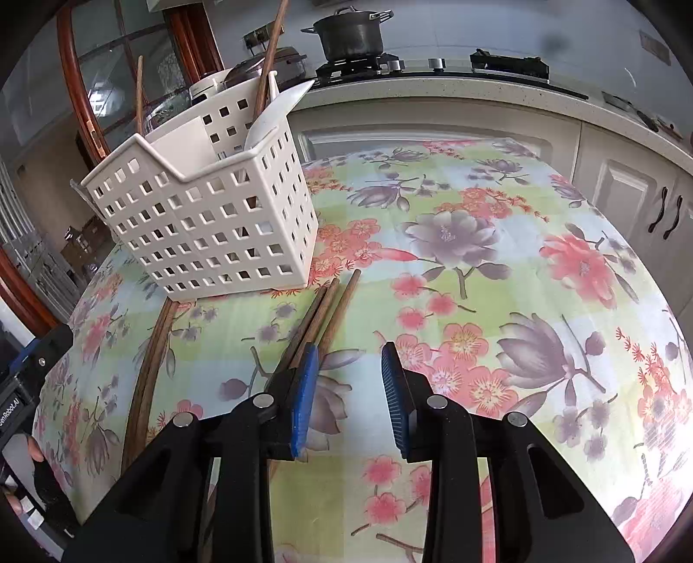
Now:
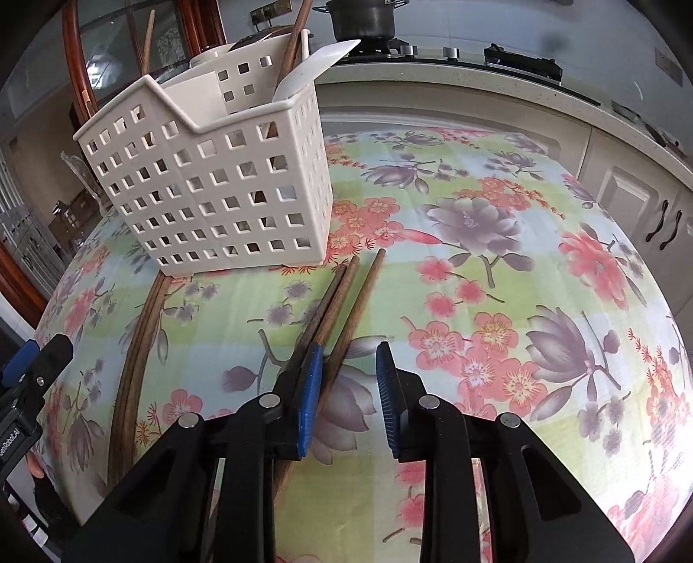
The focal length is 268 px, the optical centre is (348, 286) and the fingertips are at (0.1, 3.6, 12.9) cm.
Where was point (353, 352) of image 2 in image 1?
[327, 364]
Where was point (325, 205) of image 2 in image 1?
[306, 233]
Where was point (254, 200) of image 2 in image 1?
[238, 235]
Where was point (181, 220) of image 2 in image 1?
[180, 253]
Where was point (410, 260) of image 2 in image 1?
[386, 278]
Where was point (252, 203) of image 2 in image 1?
[237, 237]
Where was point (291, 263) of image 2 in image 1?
[279, 287]
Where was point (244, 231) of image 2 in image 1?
[234, 261]
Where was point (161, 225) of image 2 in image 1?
[164, 258]
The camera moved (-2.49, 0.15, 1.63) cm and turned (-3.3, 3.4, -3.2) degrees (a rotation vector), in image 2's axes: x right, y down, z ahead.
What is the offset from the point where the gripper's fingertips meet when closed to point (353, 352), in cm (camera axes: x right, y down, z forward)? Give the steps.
Same point in image 1: (327, 364)
Lens distortion: small
Without the rotation = (327, 364) rotated by (3.3, -3.4, 3.2) degrees = (307, 346)
Disparity in x = 307 - 353 = -46 px
Pixels from centre = 307 - 348 = -41 px
Depth = (focal length · move right - pixels from centre · move ahead) / disparity = (268 · (-2.49) - (-41) · 1.63) / (-46) = (-667.32 - (-66.83)) / (-46) = -600.49 / (-46) = 13.1 cm
Right of the camera = (x - centre x) · depth / focal length = (353 - 348) · 13.1 / 268 = 0.2 cm
Down from the camera = (y - centre y) · depth / focal length = (352 - 286) · 13.1 / 268 = 3.2 cm
Offset = (right, down, depth) - fingertips = (0.2, 3.2, 13.1) - (0.1, 3.6, 12.9) = (0.1, -0.4, 0.2) cm
Between the fingers? yes
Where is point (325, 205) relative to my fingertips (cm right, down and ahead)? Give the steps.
Same point in image 1: (306, 233)
Lens distortion: small
Without the rotation = (306, 233) rotated by (3.3, -3.4, 3.2) degrees = (292, 213)
Disparity in x = 292 - 325 = -33 px
Pixels from centre = 292 - 348 = -56 px
Depth = (focal length · move right - pixels from centre · move ahead) / disparity = (268 · (-2.49) - (-56) · 1.63) / (-33) = (-667.32 - (-91.28)) / (-33) = -576.04 / (-33) = 17.5 cm
Right of the camera = (x - centre x) · depth / focal length = (325 - 348) · 17.5 / 268 = -1.5 cm
Down from the camera = (y - centre y) · depth / focal length = (205 - 286) · 17.5 / 268 = -5.3 cm
Offset = (right, down, depth) - fingertips = (-1.5, -5.3, 17.5) - (0.1, 3.6, 12.9) = (-1.6, -8.9, 4.6) cm
Between the fingers? no
